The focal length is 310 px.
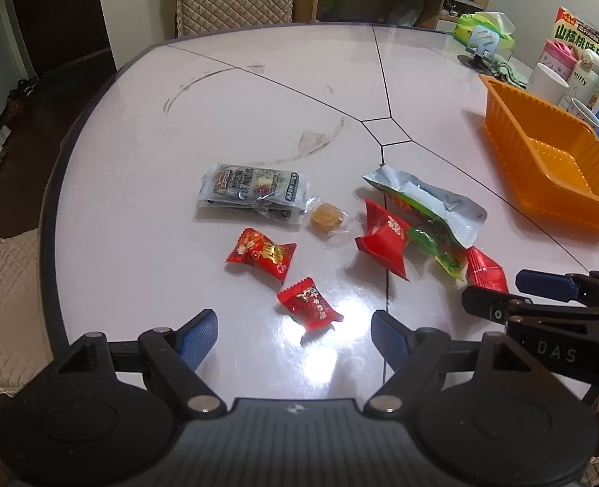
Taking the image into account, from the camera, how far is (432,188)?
9.71 inches

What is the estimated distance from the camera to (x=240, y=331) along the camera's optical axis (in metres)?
0.203

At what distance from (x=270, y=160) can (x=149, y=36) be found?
1248 millimetres

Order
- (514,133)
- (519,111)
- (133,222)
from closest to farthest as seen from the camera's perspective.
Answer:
1. (133,222)
2. (514,133)
3. (519,111)

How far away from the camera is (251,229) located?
9.16 inches

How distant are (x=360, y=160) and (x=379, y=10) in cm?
145.1

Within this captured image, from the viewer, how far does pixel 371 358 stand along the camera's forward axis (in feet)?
0.654

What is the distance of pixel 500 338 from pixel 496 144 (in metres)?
0.368

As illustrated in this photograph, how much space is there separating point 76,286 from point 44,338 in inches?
2.15

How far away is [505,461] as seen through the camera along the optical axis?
36mm

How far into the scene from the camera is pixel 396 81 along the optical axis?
40.5 centimetres

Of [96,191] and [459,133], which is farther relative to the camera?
[459,133]

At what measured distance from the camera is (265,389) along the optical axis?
0.184 metres

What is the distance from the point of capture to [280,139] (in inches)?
12.07

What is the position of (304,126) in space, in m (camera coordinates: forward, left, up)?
(0.321, -0.006, 0.127)

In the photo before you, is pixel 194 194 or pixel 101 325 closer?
pixel 101 325

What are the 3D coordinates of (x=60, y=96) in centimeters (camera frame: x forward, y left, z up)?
(157.4, 174.2, 106.5)

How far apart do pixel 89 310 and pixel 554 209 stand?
483 mm

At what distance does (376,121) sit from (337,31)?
1.045ft

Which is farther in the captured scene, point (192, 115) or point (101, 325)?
point (192, 115)

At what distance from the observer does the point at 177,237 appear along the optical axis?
0.237 m

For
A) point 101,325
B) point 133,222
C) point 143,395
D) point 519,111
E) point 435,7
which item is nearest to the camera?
point 143,395

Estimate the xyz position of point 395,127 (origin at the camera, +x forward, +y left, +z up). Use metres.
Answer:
(0.338, -0.114, 0.137)
